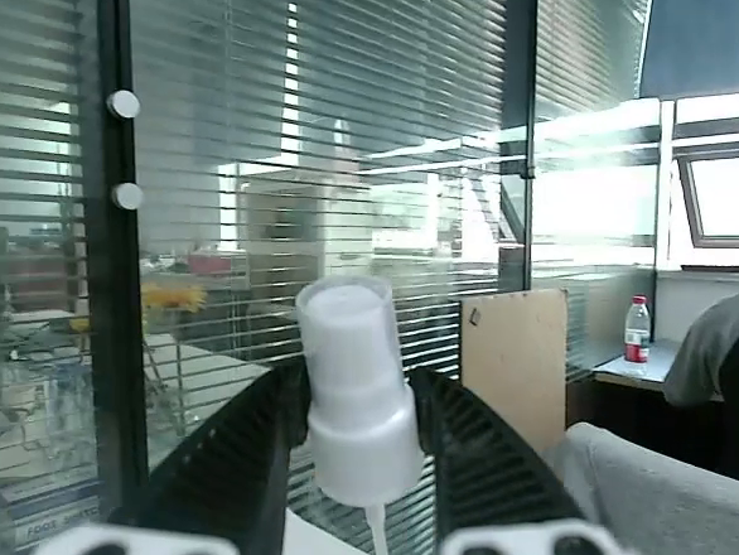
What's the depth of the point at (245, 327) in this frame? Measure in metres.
0.767 m
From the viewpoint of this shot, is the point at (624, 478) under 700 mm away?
yep
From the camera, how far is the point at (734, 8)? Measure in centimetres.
168.1 cm
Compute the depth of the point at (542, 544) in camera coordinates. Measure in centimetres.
7.3 cm
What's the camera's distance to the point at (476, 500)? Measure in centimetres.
8.5 cm
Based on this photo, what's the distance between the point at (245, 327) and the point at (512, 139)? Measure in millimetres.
727 mm
